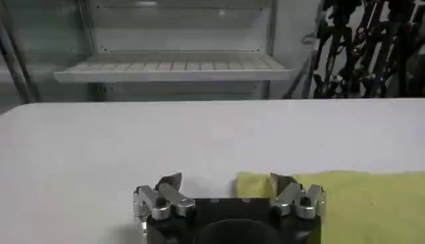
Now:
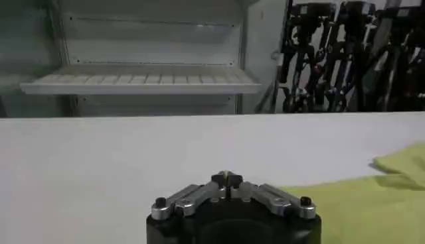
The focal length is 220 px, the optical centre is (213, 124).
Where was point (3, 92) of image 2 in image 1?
[40, 80]
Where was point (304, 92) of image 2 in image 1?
[338, 79]
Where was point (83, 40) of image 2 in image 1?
[110, 28]
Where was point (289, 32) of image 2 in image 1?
[324, 13]
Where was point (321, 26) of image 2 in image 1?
[361, 4]
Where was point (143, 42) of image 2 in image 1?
[169, 29]
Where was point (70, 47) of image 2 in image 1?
[97, 36]
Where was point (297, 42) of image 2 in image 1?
[332, 24]
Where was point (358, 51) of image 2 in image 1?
[404, 32]
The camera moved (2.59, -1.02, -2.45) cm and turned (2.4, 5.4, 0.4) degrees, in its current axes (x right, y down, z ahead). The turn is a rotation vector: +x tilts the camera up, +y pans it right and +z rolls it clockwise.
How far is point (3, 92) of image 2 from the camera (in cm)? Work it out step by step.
Same point in image 1: (40, 80)
Lens distortion: small
Without the rotation = (40, 80) rotated by (-2.4, -5.4, -0.4) degrees = (5, 88)
Disparity in y = 88 - 92 = -4 px, too small to triangulate
Depth ~ 71.8 cm
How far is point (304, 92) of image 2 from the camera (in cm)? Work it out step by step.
Same point in image 1: (338, 79)
Lens distortion: small
Without the rotation = (338, 79) rotated by (-2.4, -5.4, -0.4) degrees = (311, 90)
Disparity in x = 311 - 304 = 7 px, too small to triangulate
Depth ~ 101.9 cm
